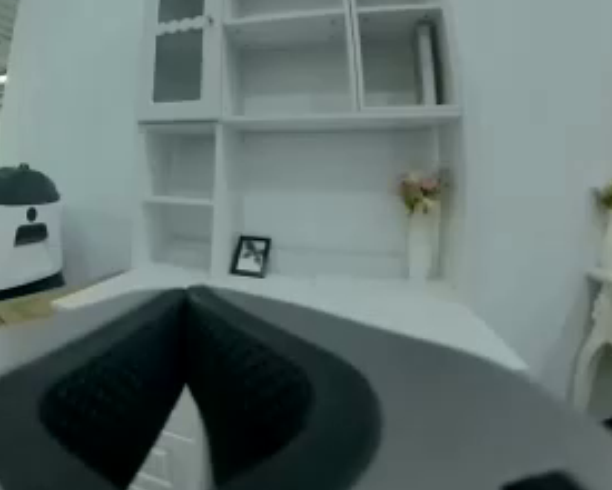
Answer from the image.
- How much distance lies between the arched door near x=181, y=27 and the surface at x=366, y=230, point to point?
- Straight line: 93 centimetres.
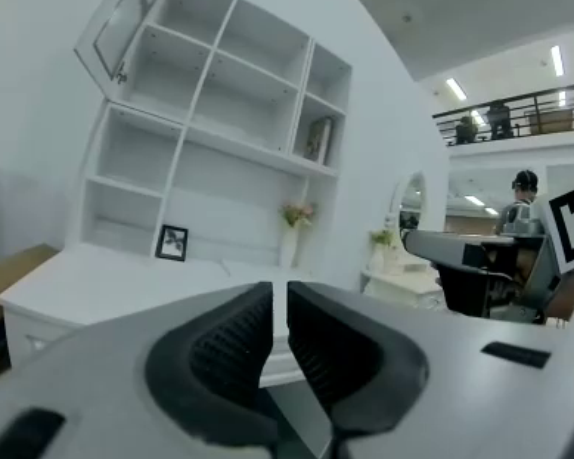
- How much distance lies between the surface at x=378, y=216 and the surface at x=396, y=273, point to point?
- Straight line: 44 centimetres.
